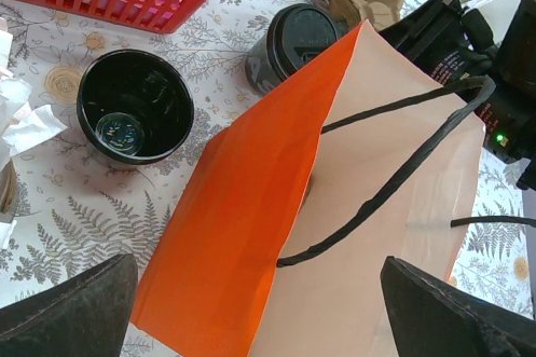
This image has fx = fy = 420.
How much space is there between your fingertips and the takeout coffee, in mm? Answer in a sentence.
The straight-line distance between the gripper tips and the takeout coffee is 306 mm.
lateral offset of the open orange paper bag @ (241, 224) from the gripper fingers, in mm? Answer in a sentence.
Measured sideways from the fingers, the position of the open orange paper bag is 13 mm left.
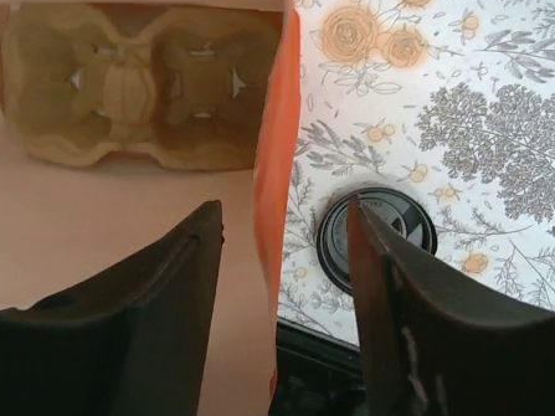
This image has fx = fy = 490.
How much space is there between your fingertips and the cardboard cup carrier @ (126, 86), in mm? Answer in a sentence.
The straight-line distance between the gripper tips and the cardboard cup carrier @ (126, 86) is 185 mm.
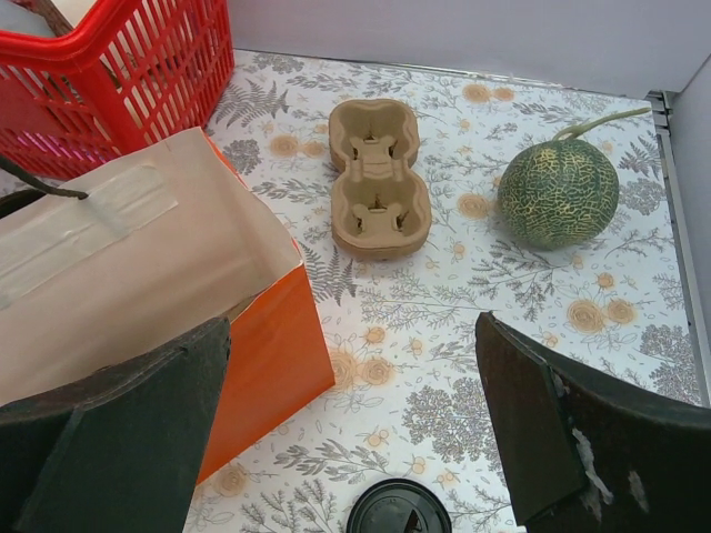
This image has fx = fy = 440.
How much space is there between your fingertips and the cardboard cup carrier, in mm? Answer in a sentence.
The straight-line distance between the gripper tips and the cardboard cup carrier is 362 mm.
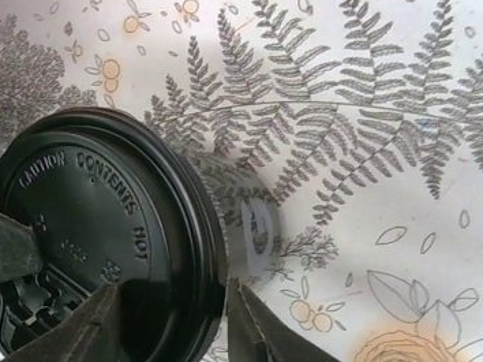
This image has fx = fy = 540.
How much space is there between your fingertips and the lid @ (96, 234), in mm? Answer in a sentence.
The straight-line distance between the gripper tips and the lid @ (96, 234) is 29 mm.
